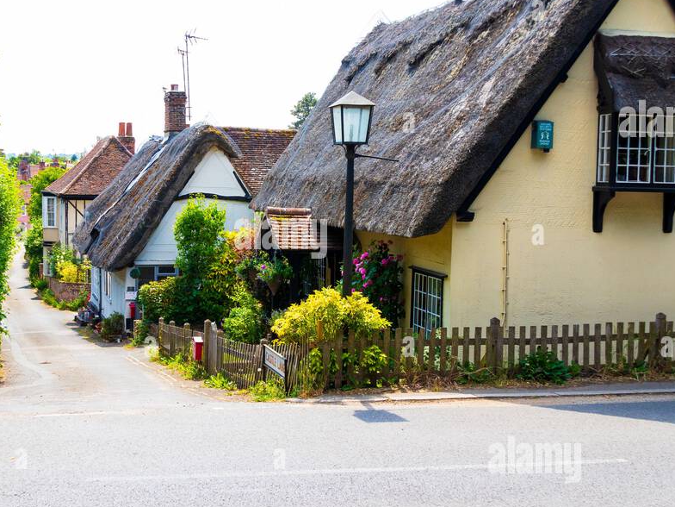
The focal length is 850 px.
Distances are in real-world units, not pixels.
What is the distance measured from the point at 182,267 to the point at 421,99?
33.6ft

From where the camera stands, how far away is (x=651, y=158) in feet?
46.3

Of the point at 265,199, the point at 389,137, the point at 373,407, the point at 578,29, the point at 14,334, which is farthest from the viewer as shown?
the point at 14,334

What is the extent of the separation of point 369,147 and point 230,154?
14556mm

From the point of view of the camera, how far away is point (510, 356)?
42.7 ft

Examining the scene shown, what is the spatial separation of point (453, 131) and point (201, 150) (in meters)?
18.0

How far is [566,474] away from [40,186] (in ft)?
189

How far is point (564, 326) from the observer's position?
13091 millimetres

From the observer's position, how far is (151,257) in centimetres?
3143

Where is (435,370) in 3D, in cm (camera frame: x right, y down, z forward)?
(143, 172, 1269)

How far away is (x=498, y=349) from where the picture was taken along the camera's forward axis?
42.3 feet

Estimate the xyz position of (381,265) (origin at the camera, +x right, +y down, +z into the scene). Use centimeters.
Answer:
(82, 22, 1602)

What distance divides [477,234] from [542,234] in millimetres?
1150

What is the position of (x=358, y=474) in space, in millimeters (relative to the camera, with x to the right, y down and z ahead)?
(192, 2040, 7874)

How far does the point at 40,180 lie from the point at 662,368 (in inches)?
2136

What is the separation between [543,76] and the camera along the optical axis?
13.5 meters

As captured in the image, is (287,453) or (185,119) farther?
(185,119)

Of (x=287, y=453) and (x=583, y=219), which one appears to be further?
(x=583, y=219)

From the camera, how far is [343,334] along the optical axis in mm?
12476

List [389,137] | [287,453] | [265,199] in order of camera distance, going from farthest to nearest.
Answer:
[265,199]
[389,137]
[287,453]

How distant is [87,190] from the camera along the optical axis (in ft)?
162

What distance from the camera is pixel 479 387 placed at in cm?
1256

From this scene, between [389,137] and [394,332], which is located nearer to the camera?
[394,332]
